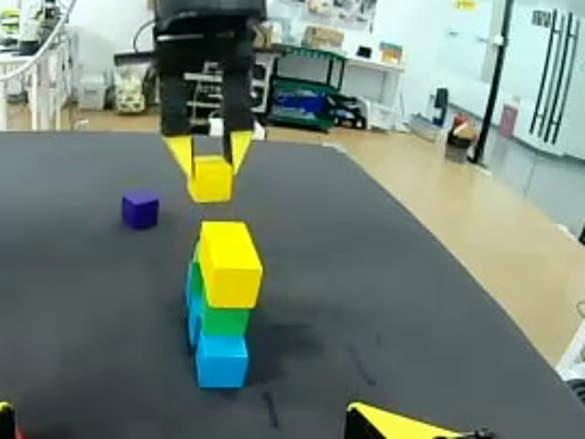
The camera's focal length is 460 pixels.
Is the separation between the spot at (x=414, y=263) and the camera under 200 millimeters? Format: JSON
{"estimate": false}

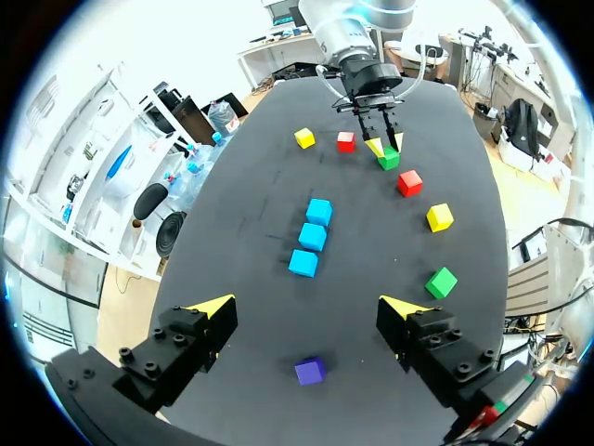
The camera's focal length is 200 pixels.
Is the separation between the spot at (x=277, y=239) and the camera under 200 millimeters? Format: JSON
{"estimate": false}

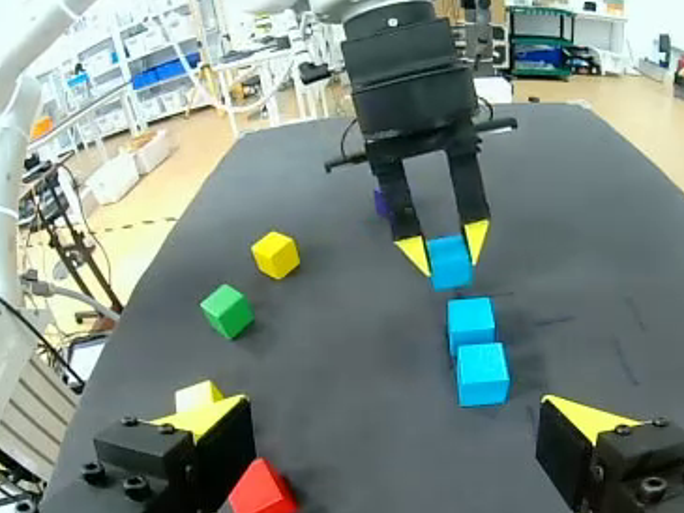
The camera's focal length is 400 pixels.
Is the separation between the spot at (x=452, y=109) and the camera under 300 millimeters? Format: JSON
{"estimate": true}

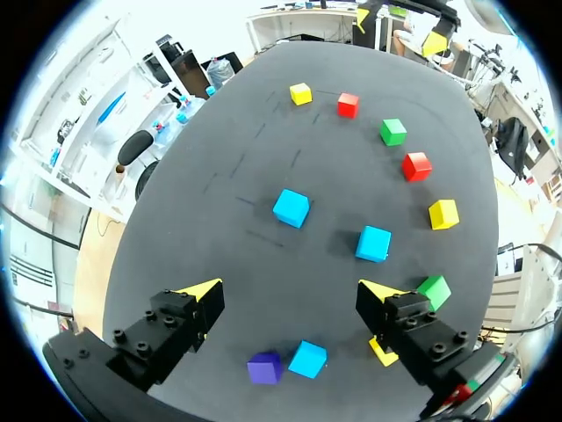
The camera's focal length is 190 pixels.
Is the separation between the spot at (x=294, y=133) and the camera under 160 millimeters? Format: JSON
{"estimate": false}

